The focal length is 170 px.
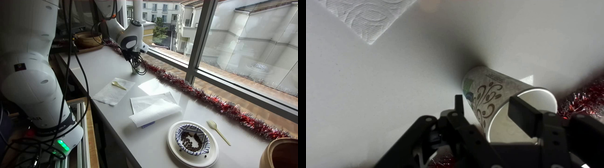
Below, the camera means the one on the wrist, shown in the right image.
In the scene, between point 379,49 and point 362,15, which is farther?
point 379,49

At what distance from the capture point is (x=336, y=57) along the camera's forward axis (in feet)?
0.623

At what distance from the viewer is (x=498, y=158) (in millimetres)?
75

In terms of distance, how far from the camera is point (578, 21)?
1.018 feet

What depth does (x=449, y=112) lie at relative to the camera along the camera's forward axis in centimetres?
12.8

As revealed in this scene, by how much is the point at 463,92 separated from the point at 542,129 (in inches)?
6.66

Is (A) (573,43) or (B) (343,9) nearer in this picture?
(B) (343,9)

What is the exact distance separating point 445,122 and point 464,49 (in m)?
0.147

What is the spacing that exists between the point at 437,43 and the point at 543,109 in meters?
0.157

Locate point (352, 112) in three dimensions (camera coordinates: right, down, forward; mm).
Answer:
(-135, 37, 224)

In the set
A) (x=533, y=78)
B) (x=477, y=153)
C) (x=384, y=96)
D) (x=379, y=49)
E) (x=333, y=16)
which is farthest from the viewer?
(x=533, y=78)

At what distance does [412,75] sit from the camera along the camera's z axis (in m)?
0.233

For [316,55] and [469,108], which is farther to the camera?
[469,108]

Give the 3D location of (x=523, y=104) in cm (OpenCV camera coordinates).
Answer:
(5.5, 1.6, 14.1)

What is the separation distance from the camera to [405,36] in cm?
20.8

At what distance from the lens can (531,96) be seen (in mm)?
199

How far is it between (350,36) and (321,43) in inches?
1.15

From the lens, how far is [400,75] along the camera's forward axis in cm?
22.7

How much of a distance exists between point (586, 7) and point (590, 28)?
4.8cm

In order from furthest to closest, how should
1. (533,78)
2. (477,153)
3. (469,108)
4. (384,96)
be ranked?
(533,78), (469,108), (384,96), (477,153)

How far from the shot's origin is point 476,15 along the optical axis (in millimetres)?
232

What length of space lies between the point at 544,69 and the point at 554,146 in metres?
0.283

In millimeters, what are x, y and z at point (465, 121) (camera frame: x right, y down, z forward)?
(6, 25, 115)
